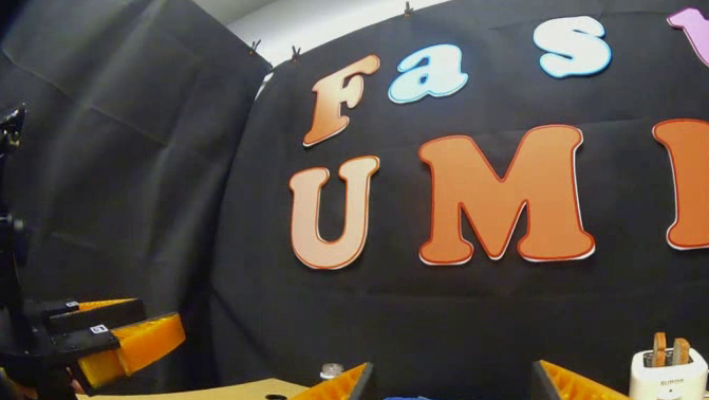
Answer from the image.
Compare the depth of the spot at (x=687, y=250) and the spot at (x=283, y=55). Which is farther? spot at (x=283, y=55)
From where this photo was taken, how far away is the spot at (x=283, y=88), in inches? 48.2
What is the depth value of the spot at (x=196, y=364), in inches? 34.8
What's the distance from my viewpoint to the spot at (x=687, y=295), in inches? 13.4
